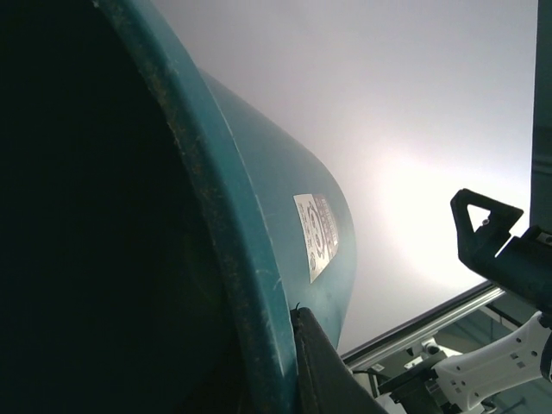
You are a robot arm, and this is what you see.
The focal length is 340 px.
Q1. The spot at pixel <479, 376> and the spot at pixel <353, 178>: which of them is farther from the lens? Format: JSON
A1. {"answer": "spot at pixel <353, 178>"}

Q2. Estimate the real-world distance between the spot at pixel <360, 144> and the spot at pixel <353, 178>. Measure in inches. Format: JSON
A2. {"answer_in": 2.5}

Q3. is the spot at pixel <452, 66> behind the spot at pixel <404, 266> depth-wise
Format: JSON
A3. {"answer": false}

